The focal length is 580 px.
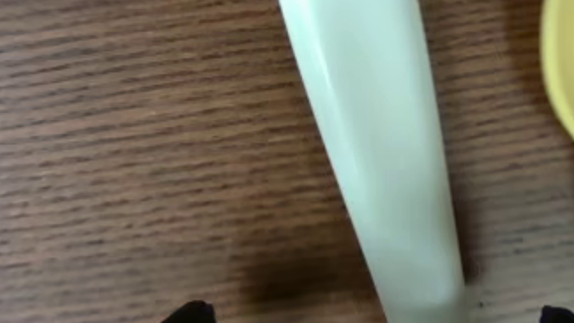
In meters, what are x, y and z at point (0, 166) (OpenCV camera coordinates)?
(-0.048, 0.001, 0.106)

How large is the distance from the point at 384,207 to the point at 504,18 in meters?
0.041

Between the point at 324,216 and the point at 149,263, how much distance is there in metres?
0.032

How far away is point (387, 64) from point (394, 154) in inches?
0.55

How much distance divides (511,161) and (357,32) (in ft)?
0.140

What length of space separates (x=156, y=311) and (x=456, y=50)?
0.237ft

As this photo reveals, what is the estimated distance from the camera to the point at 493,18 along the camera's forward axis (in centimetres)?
9.8

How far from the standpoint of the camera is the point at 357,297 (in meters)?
0.110

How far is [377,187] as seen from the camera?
0.295 feet

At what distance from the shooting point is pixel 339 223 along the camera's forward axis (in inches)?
4.20

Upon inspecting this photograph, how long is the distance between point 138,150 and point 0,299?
1.42 inches

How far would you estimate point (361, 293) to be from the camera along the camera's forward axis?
4.31 inches

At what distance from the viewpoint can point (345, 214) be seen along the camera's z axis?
0.106 metres

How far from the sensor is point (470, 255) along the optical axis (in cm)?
10.7

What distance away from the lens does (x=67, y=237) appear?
0.355 ft

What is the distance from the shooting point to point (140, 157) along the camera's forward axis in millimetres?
105

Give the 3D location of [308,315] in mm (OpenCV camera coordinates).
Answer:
(4, 29, 111)

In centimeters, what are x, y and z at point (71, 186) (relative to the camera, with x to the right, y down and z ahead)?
(-3.7, 0.4, 10.6)
